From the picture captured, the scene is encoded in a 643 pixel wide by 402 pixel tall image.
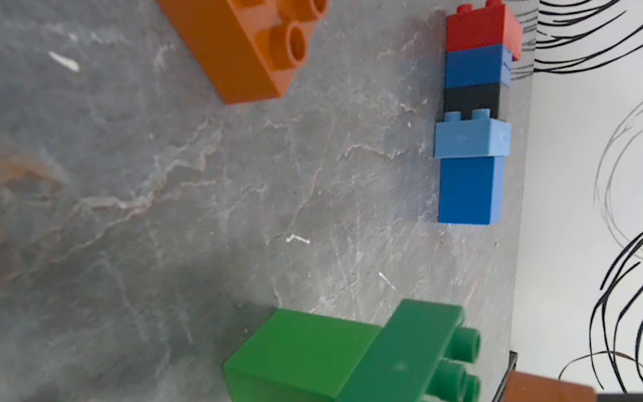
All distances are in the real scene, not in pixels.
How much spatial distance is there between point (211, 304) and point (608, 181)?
64.0cm

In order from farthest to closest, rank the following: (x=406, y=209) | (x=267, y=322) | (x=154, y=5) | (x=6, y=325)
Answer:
(x=406, y=209), (x=267, y=322), (x=154, y=5), (x=6, y=325)

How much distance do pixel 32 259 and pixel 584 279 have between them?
69.8cm

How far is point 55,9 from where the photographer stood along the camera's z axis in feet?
0.289

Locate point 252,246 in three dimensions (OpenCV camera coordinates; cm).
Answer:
(-2.2, 1.4, 13.9)

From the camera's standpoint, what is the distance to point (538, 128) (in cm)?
65.8

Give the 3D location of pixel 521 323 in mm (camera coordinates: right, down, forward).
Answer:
(293, 174, 678)

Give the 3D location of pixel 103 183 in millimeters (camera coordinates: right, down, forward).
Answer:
(-46, -3, 95)

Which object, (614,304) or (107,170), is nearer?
(107,170)

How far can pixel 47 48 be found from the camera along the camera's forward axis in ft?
0.283

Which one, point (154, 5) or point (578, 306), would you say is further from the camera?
point (578, 306)

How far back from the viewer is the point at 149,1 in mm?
107

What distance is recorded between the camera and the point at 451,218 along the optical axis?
0.305m

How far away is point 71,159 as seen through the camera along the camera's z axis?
0.089 meters

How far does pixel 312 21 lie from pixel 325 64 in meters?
0.047

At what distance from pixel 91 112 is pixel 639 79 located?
678mm

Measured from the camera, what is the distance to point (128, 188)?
0.100 m

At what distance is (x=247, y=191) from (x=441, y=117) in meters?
0.195

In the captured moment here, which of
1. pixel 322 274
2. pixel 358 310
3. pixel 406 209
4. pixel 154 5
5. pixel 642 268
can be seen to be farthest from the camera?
pixel 642 268

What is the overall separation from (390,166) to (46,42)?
0.557 feet

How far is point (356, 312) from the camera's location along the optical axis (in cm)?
20.4

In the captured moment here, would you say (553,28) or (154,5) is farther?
(553,28)

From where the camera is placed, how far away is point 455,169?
30.0 cm
